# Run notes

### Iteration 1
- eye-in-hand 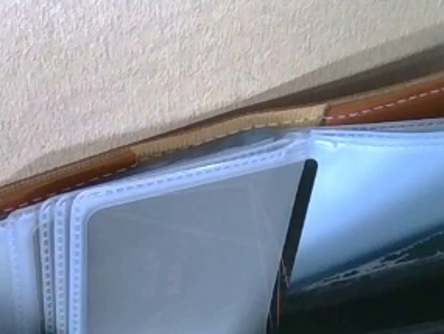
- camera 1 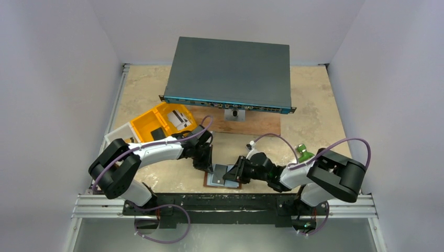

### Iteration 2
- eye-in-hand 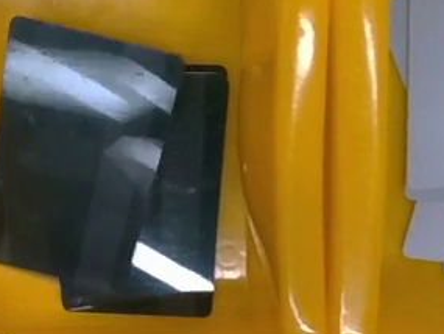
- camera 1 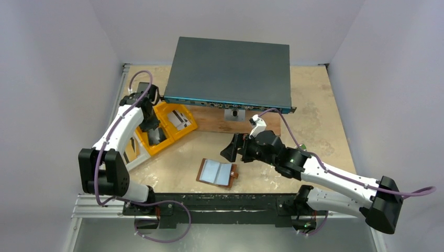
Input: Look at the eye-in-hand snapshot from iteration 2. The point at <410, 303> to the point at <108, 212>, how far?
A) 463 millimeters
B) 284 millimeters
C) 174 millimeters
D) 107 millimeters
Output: D
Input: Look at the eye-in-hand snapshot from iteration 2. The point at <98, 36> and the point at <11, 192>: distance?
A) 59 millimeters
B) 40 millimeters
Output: A

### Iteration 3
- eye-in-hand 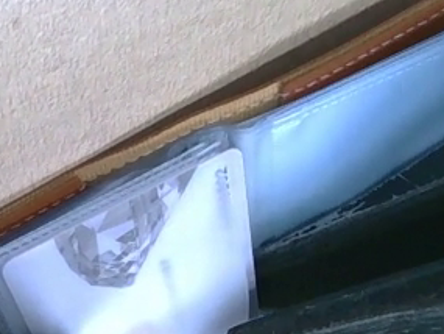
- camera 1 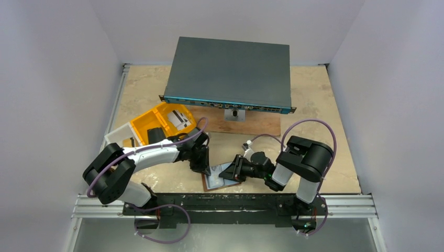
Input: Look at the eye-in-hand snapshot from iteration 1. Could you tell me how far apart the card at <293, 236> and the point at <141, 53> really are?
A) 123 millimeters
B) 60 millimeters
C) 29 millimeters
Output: B
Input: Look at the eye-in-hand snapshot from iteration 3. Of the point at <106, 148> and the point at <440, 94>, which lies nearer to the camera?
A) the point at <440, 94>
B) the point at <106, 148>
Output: B
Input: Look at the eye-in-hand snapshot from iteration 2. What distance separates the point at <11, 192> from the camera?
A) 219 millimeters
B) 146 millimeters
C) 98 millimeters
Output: A
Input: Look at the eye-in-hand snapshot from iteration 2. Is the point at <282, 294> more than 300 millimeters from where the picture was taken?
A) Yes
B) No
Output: B
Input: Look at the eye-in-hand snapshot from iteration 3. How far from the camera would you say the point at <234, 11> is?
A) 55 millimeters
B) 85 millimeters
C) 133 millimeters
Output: C
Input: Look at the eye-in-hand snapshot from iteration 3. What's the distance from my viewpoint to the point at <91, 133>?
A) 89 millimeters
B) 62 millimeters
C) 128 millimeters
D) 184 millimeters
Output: C
